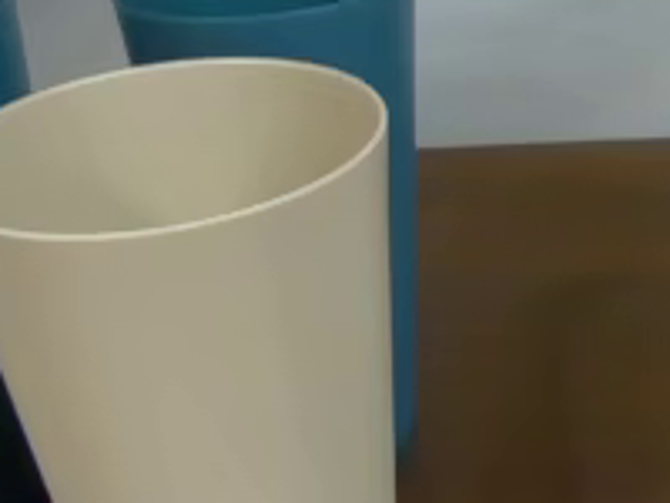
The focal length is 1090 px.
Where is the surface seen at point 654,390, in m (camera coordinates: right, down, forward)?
(0.122, 0.053, 0.404)

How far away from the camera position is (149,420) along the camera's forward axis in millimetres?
202

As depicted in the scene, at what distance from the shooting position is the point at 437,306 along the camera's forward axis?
1.563ft

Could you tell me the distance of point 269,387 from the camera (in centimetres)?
20.3

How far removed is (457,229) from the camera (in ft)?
1.760

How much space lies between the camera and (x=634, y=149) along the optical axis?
0.602 meters

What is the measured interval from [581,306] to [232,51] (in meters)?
0.230

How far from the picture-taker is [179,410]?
0.658ft

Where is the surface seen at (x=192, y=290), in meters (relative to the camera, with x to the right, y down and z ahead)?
(-0.024, 0.007, 0.187)

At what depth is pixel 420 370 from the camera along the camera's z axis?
433mm

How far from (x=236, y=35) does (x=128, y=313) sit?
123 mm

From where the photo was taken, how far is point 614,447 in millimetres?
377

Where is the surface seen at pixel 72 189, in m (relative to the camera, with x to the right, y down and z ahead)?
(-0.059, -0.014, 0.254)

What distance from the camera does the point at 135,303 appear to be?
18.7 centimetres
